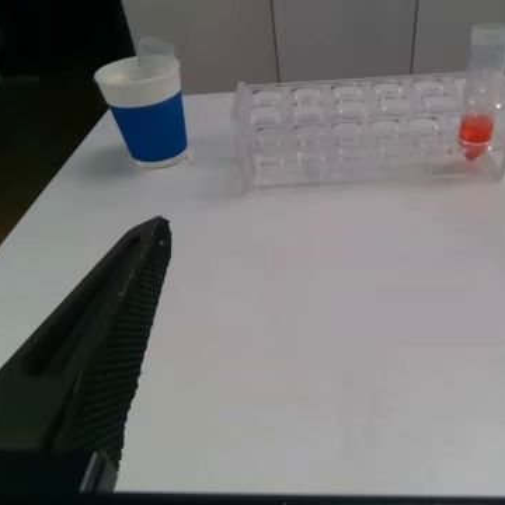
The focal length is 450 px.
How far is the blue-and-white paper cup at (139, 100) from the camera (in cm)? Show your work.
Real span ≈ 10.8 cm
Edges: (135, 56), (147, 166)
Span in pixels = √((147 − 135)² + (166 − 56)²) = 111 px
Depth = focal length × real span ÷ span in pixels = 450 × 10.8 ÷ 111 = 43.8 cm
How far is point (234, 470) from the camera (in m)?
0.227
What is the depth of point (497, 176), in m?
0.403
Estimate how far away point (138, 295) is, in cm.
9.7
